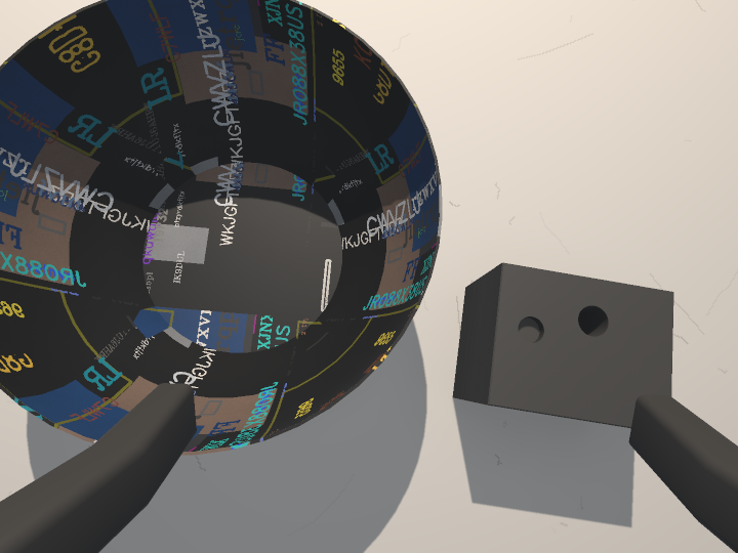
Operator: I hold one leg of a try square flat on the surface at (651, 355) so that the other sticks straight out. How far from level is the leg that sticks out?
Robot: roughly 90 degrees
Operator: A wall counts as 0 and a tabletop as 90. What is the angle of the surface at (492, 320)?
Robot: roughly 1 degree
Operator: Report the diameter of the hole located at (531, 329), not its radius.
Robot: roughly 0.4 inches
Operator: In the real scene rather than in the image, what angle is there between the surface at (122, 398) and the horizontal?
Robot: roughly 70 degrees
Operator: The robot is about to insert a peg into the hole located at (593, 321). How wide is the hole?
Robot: roughly 0.5 inches
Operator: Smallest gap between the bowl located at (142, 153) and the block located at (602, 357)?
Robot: roughly 1.4 inches
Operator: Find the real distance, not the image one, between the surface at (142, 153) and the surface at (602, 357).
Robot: roughly 8.7 inches
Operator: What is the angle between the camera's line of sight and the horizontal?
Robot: roughly 78 degrees
